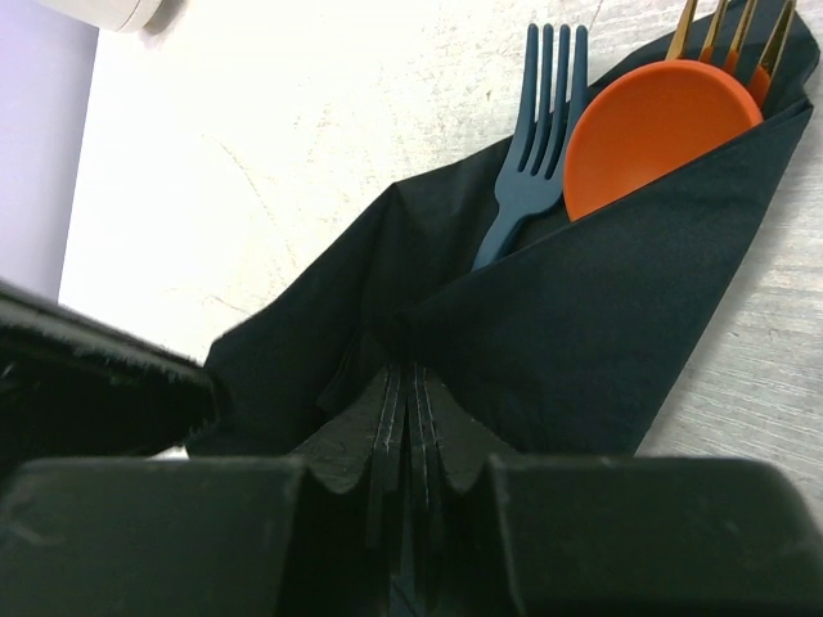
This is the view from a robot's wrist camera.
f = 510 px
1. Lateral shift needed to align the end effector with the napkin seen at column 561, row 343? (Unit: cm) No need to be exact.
right: 4 cm
